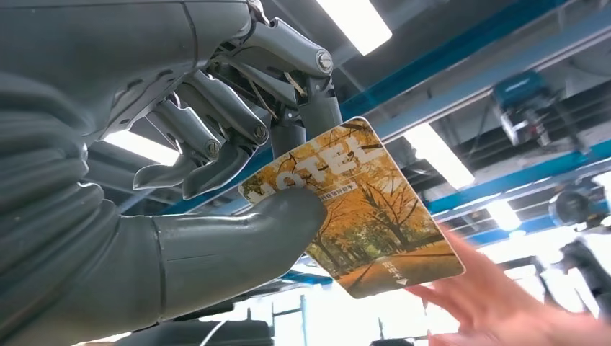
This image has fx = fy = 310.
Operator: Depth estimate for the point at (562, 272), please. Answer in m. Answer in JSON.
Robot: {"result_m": 1.38}
